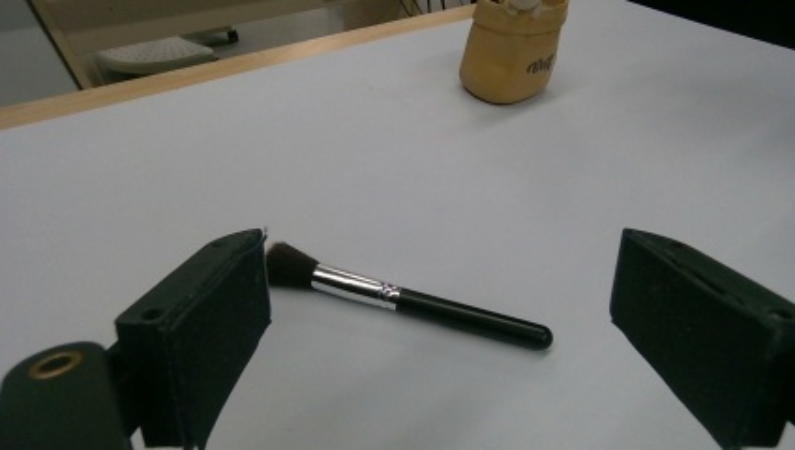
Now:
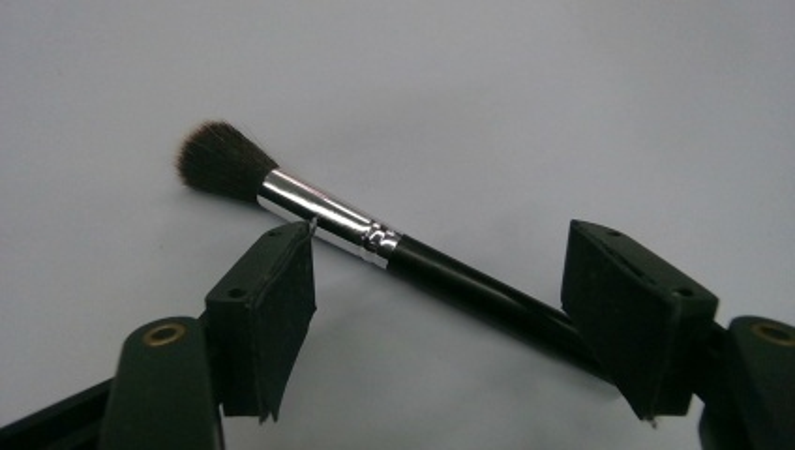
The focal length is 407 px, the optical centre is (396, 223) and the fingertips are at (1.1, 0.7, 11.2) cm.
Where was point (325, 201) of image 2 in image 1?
[351, 276]
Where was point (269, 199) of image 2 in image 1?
[318, 282]
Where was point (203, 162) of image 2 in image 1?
[274, 267]
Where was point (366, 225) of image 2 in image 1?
[379, 286]
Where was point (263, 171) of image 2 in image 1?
[312, 266]
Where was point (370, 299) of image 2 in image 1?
[384, 332]
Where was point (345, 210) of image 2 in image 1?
[365, 279]
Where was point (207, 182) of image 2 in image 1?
[278, 279]
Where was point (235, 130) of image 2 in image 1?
[290, 245]
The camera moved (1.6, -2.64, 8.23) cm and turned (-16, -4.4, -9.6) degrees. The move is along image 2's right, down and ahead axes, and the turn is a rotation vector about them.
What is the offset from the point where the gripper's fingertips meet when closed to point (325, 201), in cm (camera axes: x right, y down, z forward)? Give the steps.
In image 1: (351, 276)
Lens distortion: small
Without the rotation = (351, 276) rotated by (16, 4.4, 9.6) degrees = (384, 156)
Disparity in x = 384 - 325 = 59 px
Pixels from centre = 384 - 396 = -12 px
Depth = (focal length * move right - pixels from centre * move ahead) / disparity = (407 * 1.6 - (-12) * 8.23) / 59 = (651.2 - (-98.76)) / 59 = 749.96 / 59 = 12.7 cm
Right of the camera = (x - centre x) * depth / focal length = (325 - 396) * 12.7 / 407 = -2.2 cm
Down from the camera = (y - centre y) * depth / focal length = (201 - 223) * 12.7 / 407 = -0.7 cm
Offset = (right, down, depth) - fingertips = (-2.2, -0.7, 12.7) - (1.1, 0.7, 11.2) = (-3.3, -1.4, 1.5) cm
Would the fingertips close on that exact spot? no
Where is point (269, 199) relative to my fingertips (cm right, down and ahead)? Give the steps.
In image 1: (318, 282)
Lens distortion: small
Without the rotation = (318, 282) rotated by (16, 4.4, 9.6) degrees = (351, 157)
Disparity in x = 351 - 269 = 82 px
Pixels from centre = 351 - 396 = -45 px
Depth = (focal length * move right - pixels from centre * move ahead) / disparity = (407 * 1.6 - (-45) * 8.23) / 82 = (651.2 - (-370.35)) / 82 = 1021.55 / 82 = 12.5 cm
Right of the camera = (x - centre x) * depth / focal length = (269 - 396) * 12.5 / 407 = -3.9 cm
Down from the camera = (y - centre y) * depth / focal length = (199 - 223) * 12.5 / 407 = -0.7 cm
Offset = (right, down, depth) - fingertips = (-3.9, -0.7, 12.5) - (1.1, 0.7, 11.2) = (-5.0, -1.4, 1.3) cm
Would the fingertips close on that exact spot? no
